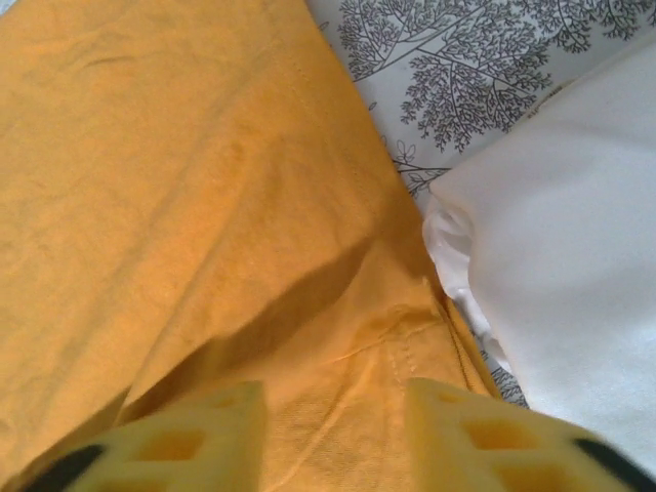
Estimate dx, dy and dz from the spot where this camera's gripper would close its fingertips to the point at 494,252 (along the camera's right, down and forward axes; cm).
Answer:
(4.3, -3.4, 1.5)

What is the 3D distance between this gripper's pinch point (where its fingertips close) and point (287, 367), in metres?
0.082

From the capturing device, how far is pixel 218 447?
2.47 inches

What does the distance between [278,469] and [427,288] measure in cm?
10.3

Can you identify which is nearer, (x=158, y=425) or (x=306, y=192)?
(x=158, y=425)

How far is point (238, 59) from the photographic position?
0.593 feet

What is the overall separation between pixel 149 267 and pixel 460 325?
149 millimetres

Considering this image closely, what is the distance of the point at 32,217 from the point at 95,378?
0.102 m

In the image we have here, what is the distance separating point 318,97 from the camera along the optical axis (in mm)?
164

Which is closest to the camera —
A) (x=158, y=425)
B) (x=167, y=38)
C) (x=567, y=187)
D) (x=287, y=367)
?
(x=158, y=425)

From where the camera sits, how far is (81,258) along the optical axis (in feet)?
0.711

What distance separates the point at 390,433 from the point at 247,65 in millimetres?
167

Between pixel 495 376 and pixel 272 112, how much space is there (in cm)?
13.7

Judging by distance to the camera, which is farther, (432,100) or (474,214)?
(432,100)

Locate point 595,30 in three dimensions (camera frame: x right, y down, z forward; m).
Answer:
(0.087, -0.071, 0.130)

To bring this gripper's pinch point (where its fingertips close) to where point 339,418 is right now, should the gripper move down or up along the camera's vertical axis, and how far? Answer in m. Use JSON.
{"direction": "down", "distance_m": 0.035}

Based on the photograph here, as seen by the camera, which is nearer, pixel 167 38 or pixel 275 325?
pixel 275 325

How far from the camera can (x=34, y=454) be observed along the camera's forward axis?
0.230 metres

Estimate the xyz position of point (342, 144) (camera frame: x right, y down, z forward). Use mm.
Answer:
(5, -41, 161)

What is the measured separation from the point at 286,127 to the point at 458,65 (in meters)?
0.072

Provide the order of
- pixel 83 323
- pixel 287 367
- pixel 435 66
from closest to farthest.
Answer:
pixel 435 66 < pixel 287 367 < pixel 83 323

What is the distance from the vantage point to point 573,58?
0.133 meters

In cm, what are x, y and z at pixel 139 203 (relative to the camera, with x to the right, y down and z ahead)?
(-9.7, -2.1, 20.2)

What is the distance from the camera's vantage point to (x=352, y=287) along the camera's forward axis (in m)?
0.160

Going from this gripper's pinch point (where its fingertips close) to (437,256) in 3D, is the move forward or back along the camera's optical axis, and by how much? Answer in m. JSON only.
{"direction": "forward", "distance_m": 0.044}

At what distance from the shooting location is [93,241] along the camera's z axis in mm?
214

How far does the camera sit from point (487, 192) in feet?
0.353
